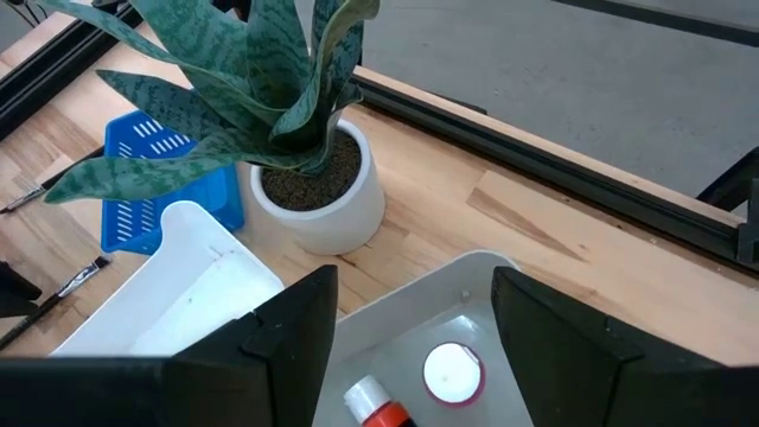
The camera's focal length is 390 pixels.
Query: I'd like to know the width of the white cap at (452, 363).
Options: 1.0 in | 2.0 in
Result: 1.0 in
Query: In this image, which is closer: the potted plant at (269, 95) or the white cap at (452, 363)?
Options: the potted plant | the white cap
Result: the white cap
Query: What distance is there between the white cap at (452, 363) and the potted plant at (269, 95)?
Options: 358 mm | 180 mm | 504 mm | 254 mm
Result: 180 mm
